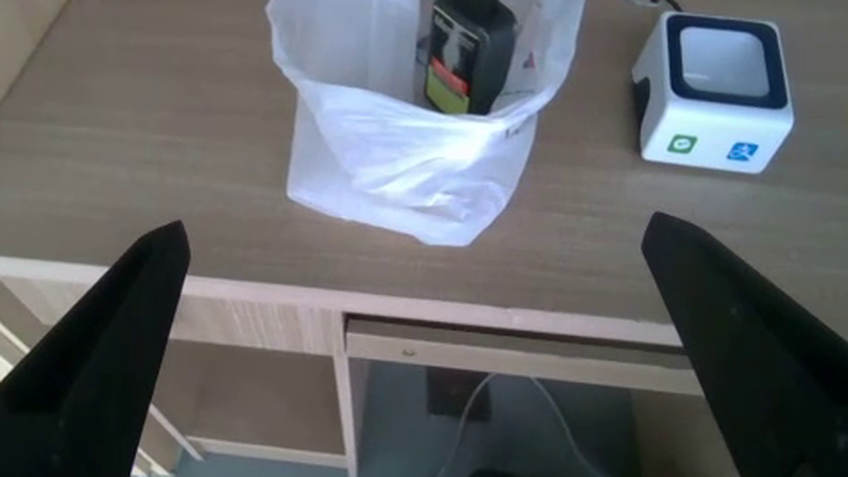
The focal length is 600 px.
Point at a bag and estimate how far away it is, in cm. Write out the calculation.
Pixel: (404, 168)
Opposite edges: (297, 88), (557, 88)
Size in the image = 557 - 297 = 260 px
True size ~ 16.2 cm
Depth = focal length * true size / size in the image = 600 * 16.2 / 260 = 37.4 cm
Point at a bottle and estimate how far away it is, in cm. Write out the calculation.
Pixel: (472, 22)
Opposite edges: (433, 26), (515, 35)
Size in the image = sqrt((515 - 433)**2 + (35 - 26)**2) = 82 px
True size ~ 5.9 cm
Depth = focal length * true size / size in the image = 600 * 5.9 / 82 = 43.2 cm
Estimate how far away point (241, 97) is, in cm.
49.9
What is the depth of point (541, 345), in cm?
45.4
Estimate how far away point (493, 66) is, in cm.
42.0
